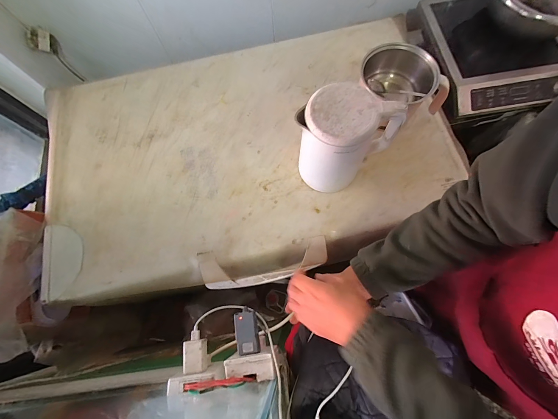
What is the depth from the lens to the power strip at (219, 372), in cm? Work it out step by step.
Edges: (167, 383), (273, 363)
Actual size across the view ≈ 18.8 cm
Size in pixels = √((273 − 167)² + (383 − 363)²) = 108 px
Focal length ≈ 250 px
Depth = focal length × actual size ÷ size in pixels = 250 × 18.8 ÷ 108 = 43.5 cm
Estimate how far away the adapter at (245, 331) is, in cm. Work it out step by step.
Edges: (244, 307), (249, 354)
Actual size across the view ≈ 8.9 cm
Size in pixels = √((249 − 244)² + (354 − 307)²) = 47 px
Depth = focal length × actual size ÷ size in pixels = 250 × 8.9 ÷ 47 = 47.3 cm
